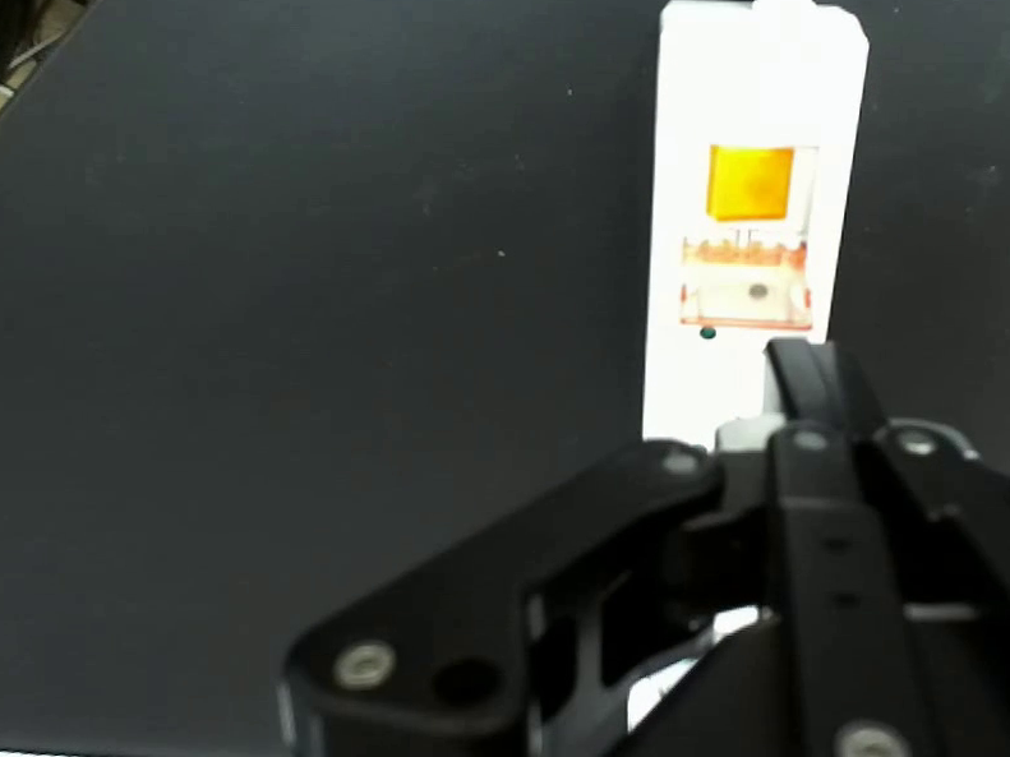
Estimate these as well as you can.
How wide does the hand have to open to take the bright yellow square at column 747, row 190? approx. 2.0 centimeters
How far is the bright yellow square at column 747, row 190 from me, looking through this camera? approx. 24.0 centimeters
